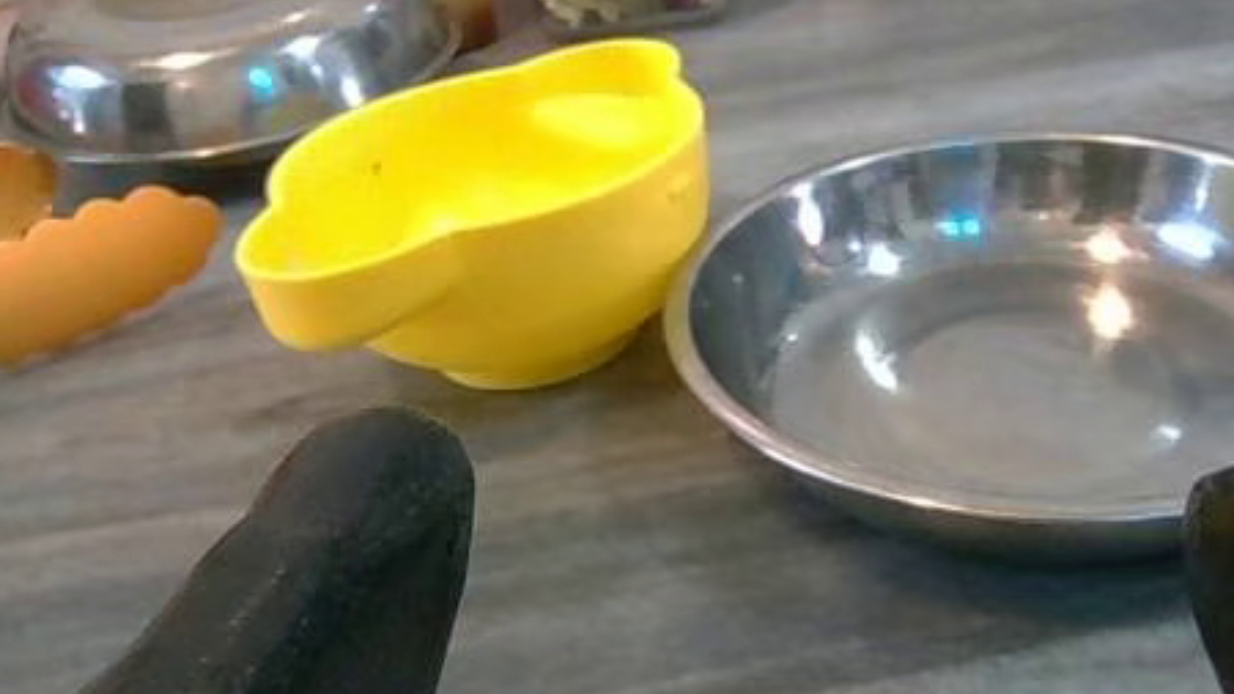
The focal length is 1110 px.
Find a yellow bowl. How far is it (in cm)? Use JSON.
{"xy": [484, 226], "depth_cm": 22.9}
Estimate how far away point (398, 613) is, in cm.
8.2
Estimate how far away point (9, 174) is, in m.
0.388
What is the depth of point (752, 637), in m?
0.209
